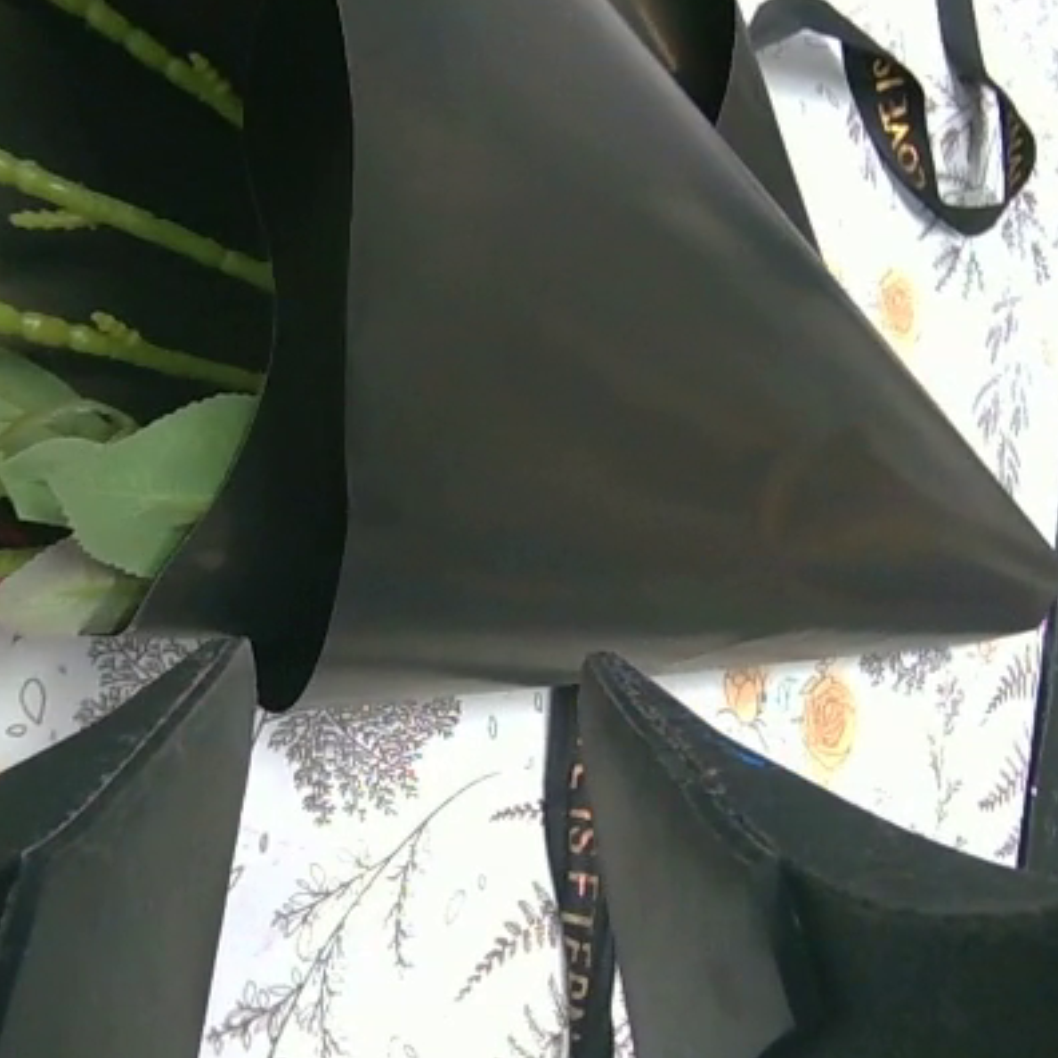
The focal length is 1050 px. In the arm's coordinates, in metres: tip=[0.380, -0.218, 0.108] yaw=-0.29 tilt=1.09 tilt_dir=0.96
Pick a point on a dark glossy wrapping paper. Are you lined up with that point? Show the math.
Dark glossy wrapping paper: pixel (583, 412)
Where the gripper would land, going straight down: (339, 670)
Gap right in the picture ≈ 0.034 m
Gap up in the picture ≈ 0.043 m
Picture right, in the arm's axes = (cos(yaw), sin(yaw)) = (cos(-0.29), sin(-0.29)) = (0.958, -0.286)
Picture up, in the arm's axes = (-sin(yaw), cos(yaw)) = (0.286, 0.958)
Move = gap right × picture right + gap up × picture up = 0.034 × (0.958, -0.286) + 0.043 × (0.286, 0.958) = (0.045, 0.031) m
Target = tip + move = (0.380, -0.218) + (0.045, 0.031) = (0.425, -0.187) m
Length of the move = √(0.045² + 0.031²) = 0.055 m
Lined up (within 0.02 m)? 0.055 ≥ 0.02, so no
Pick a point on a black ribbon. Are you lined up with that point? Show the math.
Black ribbon: pixel (885, 92)
Where the gripper would land, going straight down: (339, 670)
Gap right in the picture ≈ 0.236 m
Gap up in the picture ≈ 0.200 m
Picture right, in the arm's axes = (cos(yaw), sin(yaw)) = (cos(-0.29), sin(-0.29)) = (0.958, -0.286)
Picture up, in the arm's axes = (-sin(yaw), cos(yaw)) = (0.286, 0.958)
Move = gap right × picture right + gap up × picture up = 0.236 × (0.958, -0.286) + 0.200 × (0.286, 0.958) = (0.283, 0.124) m
Target = tip + move = (0.380, -0.218) + (0.283, 0.124) = (0.663, -0.094) m
Length of the move = √(0.283² + 0.124²) = 0.309 m
Lined up (within 0.02 m)? 0.309 ≥ 0.02, so no
